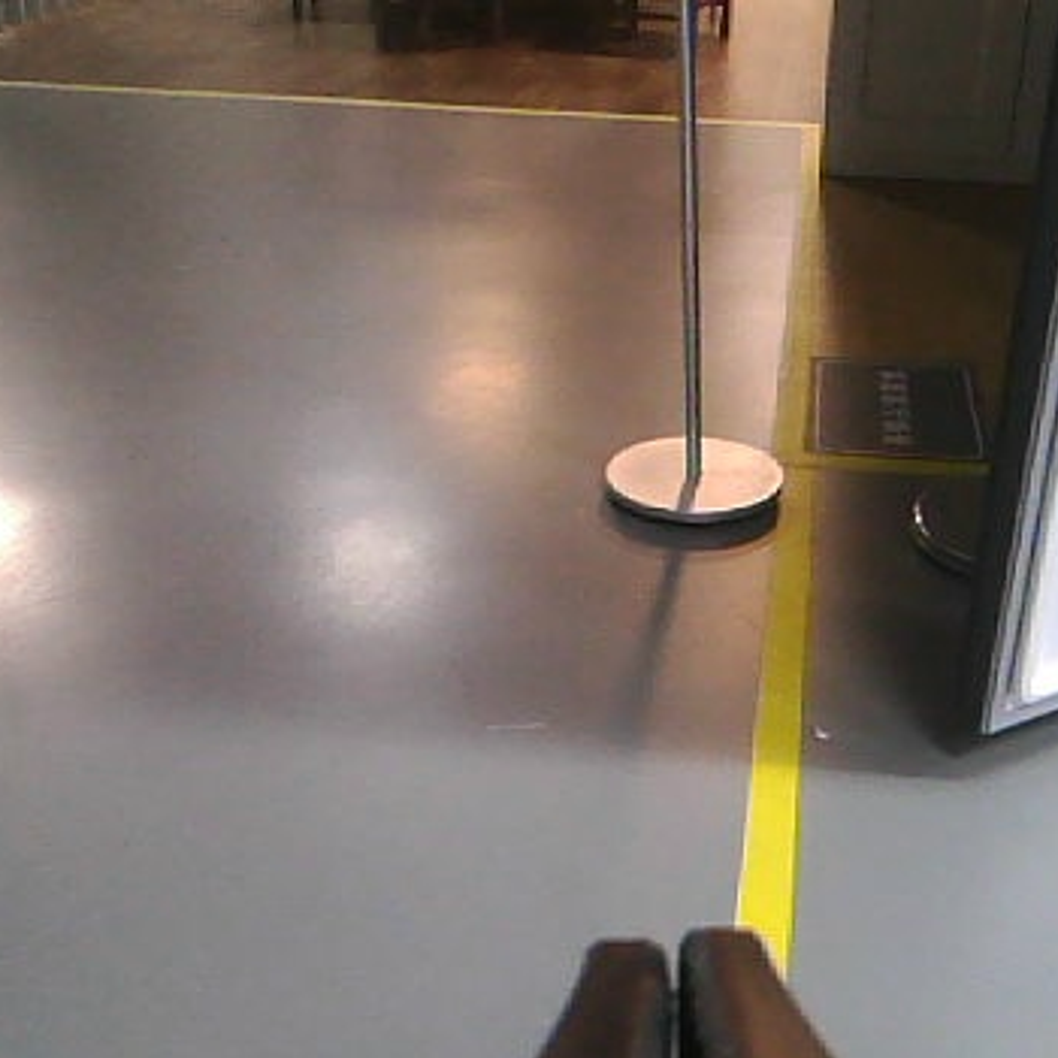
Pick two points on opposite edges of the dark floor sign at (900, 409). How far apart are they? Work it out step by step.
Actual size ≈ 27.9 cm
Edge pixels: (813, 405), (976, 413)
Apparent size = sqrt((976 - 813)^2 + (413 - 405)^2) = 163 px
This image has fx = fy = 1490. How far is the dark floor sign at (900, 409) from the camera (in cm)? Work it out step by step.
Distance = focal length * actual size / apparent size = 1490 * 27.9 / 163 = 255.0 cm
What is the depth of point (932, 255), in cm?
335.5
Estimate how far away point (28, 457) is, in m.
2.360
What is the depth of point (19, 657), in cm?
185.7
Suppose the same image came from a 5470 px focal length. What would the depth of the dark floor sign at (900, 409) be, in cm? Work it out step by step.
Distance = focal length * actual size / apparent size = 5470 * 27.9 / 163 = 936.3 cm
